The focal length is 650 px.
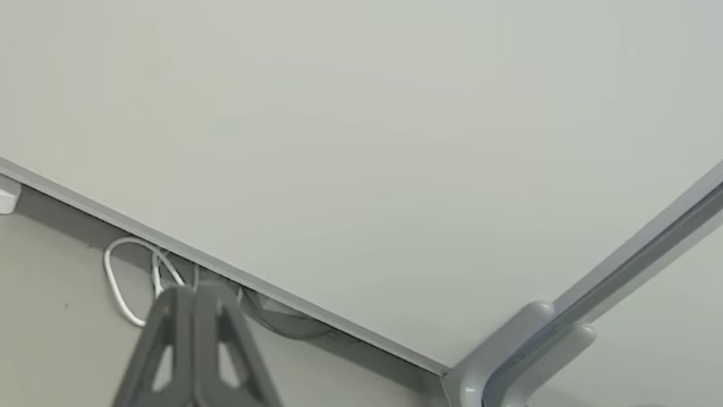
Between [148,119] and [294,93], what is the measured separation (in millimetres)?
163

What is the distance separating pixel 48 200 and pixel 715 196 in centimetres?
82.0

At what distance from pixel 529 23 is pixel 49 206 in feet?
1.977

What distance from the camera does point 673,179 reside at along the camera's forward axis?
828mm

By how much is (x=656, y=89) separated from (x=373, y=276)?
1.206 ft

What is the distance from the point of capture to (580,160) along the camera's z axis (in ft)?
2.613

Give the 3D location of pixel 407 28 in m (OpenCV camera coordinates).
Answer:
(0.043, -0.174, 0.685)

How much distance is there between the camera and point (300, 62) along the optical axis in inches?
27.04

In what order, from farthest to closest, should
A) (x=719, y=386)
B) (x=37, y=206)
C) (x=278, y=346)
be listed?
(x=719, y=386)
(x=278, y=346)
(x=37, y=206)

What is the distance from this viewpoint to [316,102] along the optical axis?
712mm

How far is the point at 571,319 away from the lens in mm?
938

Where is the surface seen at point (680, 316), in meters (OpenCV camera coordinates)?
(0.414, 0.153, 0.950)

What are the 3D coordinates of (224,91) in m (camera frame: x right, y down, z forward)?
(-0.147, -0.121, 0.691)

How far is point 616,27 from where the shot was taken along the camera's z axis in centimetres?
71.8

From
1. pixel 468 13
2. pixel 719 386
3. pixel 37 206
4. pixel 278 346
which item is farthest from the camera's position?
pixel 719 386

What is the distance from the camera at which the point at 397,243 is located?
83.0 centimetres

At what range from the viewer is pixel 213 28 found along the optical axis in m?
0.653

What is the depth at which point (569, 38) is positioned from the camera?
71.6 centimetres

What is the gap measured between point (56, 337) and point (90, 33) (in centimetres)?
32.8

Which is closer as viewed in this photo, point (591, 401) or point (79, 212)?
point (79, 212)

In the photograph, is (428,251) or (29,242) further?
(428,251)

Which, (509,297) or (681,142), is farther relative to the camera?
(509,297)

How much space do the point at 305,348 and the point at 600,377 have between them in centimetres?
42.9
